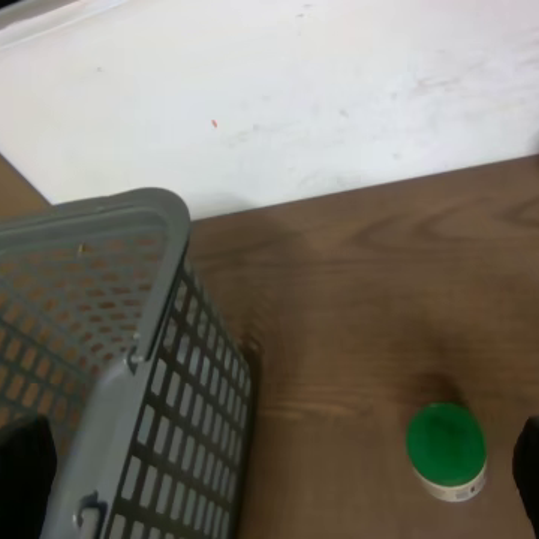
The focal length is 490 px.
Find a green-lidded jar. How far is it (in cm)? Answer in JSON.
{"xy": [445, 434], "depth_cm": 41.4}
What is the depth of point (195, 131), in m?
0.691
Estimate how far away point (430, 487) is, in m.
0.416
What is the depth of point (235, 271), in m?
0.729
